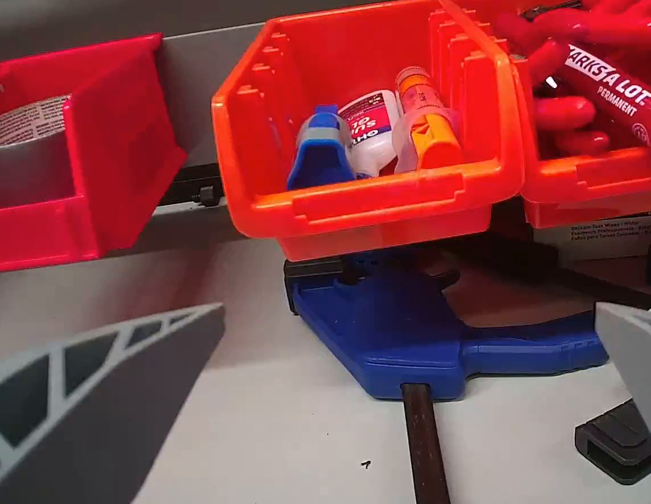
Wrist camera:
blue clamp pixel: (399, 359)
